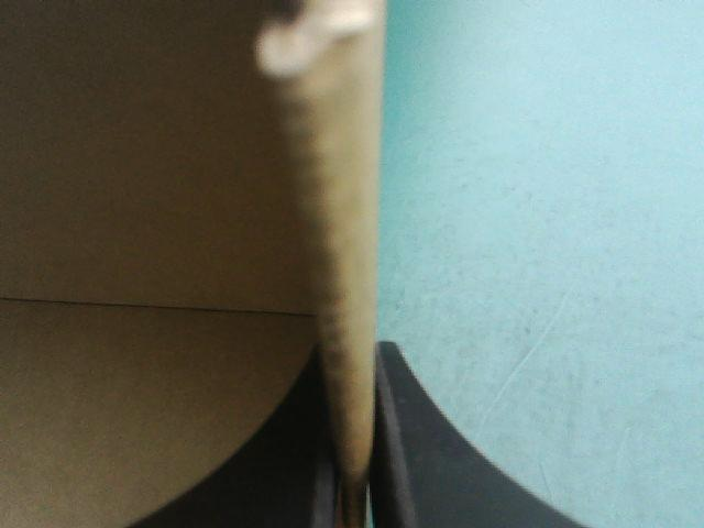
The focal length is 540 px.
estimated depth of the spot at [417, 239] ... 250 mm.
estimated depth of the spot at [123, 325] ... 210 mm.
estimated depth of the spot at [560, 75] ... 309 mm.
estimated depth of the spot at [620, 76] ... 307 mm.
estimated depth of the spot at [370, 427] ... 88 mm.
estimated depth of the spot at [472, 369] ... 214 mm.
